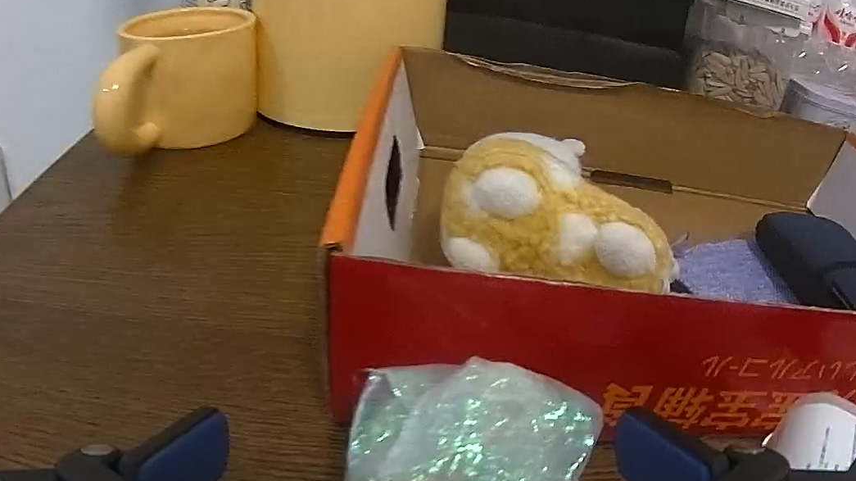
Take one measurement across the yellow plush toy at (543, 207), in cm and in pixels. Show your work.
Physical span: about 8.9 cm
Edge pixels: (442, 195), (656, 221)
Span in pixels = sqrt((656 - 442)^2 + (221 - 195)^2) = 216 px
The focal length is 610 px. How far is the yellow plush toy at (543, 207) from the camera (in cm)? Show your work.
Depth = focal length * physical span / span in pixels = 610 * 8.9 / 216 = 25.1 cm
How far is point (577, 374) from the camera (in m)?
0.18
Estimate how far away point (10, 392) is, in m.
0.19
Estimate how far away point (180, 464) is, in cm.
11.2
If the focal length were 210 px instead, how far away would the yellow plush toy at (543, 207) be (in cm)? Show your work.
Depth = focal length * physical span / span in pixels = 210 * 8.9 / 216 = 8.7 cm
